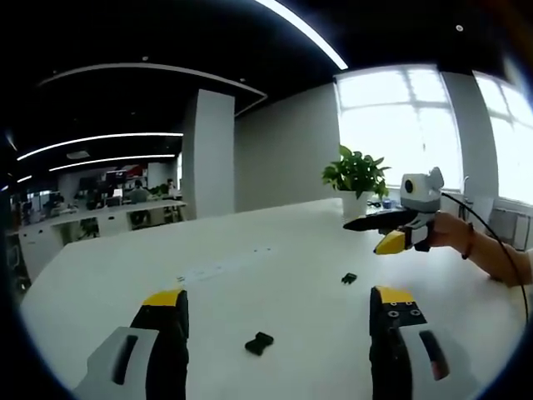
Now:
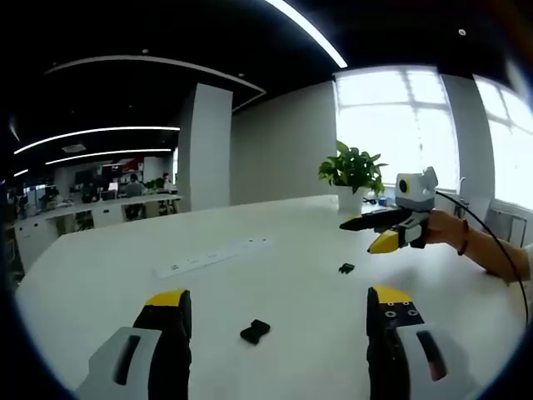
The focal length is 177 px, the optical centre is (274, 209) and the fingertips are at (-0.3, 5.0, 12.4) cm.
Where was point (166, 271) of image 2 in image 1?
[172, 283]
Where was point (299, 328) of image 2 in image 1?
[301, 339]
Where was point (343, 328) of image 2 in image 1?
[344, 338]
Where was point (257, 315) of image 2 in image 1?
[261, 327]
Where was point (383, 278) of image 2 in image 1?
[387, 283]
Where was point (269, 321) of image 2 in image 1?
[272, 333]
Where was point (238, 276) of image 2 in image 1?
[242, 287]
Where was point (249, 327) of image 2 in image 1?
[253, 340]
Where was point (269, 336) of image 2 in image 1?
[272, 347]
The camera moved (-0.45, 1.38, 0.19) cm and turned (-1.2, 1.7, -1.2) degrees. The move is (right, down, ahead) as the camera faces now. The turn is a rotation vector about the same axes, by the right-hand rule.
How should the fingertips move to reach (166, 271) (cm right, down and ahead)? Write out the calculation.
Match in image 1: (172, 283)
Lens distortion: too large to triangulate
Depth ~ 25.9 cm
Right of the camera ~ -19.1 cm
Down from the camera ~ 10.9 cm
Offset = (right, down, depth) - fingertips = (-19.1, 10.9, 25.9) - (-0.3, 5.0, 12.4) = (-18.8, 5.9, 13.5) cm
Would the fingertips close on that exact spot? no
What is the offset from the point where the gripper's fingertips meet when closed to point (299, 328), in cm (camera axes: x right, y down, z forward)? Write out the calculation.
Match in image 1: (301, 339)
Lens distortion: too large to triangulate
Depth ~ 15.9 cm
Right of the camera ~ 2.7 cm
Down from the camera ~ 12.9 cm
Offset = (right, down, depth) - fingertips = (2.7, 12.9, 15.9) - (-0.3, 5.0, 12.4) = (3.0, 7.9, 3.5) cm
Would the fingertips close on that exact spot? no
